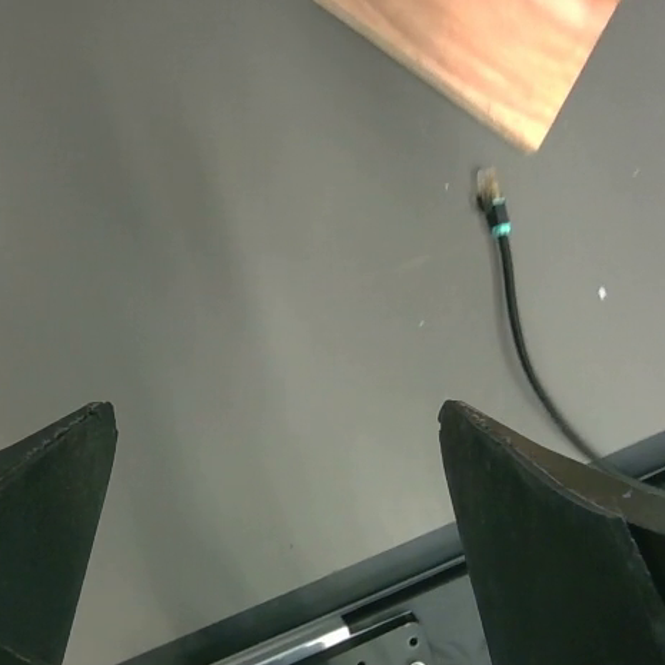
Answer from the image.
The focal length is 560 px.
side-to-side offset of the brown board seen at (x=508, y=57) from fingertips
Answer in centimeters. No need to be exact. Use a full sentence.
Compared with the fingertips, the brown board sits off to the side by 15 cm to the right.
How much reach is still needed along the approach axis to get level with the brown board? Answer in centimeters. No need to be exact. Use a full sentence.
Depth-wise, along the approach, the brown board lies in front of the fingers by 29 cm.
